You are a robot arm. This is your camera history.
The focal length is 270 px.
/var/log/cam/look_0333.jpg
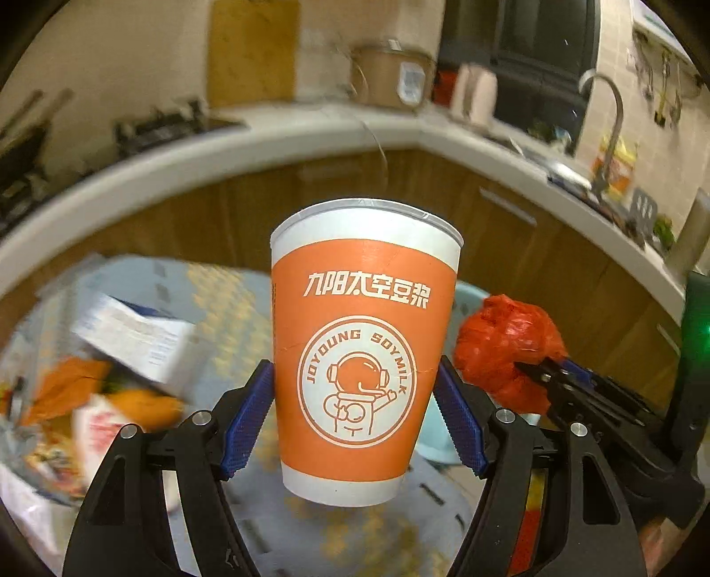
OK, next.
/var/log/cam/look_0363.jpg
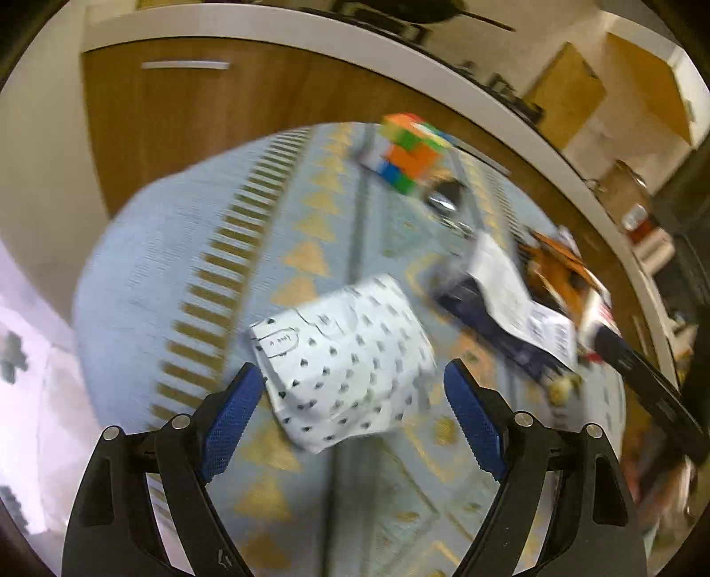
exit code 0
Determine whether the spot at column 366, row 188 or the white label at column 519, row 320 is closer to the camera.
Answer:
the white label at column 519, row 320
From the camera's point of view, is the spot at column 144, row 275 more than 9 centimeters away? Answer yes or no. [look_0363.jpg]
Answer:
yes
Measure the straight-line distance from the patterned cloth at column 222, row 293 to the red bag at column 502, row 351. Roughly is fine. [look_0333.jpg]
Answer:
25 centimeters
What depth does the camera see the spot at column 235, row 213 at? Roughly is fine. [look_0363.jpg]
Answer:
16 centimeters
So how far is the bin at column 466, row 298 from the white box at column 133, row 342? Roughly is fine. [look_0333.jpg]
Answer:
42 centimeters
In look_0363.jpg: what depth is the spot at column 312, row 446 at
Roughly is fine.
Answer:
11 centimeters
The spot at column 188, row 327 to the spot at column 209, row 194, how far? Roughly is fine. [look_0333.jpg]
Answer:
27 centimeters
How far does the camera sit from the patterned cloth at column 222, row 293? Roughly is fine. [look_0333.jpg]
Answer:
25 centimeters
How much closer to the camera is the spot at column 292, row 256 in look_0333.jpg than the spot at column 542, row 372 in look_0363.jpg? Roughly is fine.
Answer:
7 centimeters
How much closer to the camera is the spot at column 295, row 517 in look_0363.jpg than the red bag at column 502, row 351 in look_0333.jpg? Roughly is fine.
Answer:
8 centimeters
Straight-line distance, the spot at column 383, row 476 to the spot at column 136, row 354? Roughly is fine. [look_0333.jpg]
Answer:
18 centimeters
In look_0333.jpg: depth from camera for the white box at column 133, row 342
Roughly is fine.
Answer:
16 centimeters
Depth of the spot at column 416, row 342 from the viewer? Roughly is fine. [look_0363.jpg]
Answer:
14 centimeters
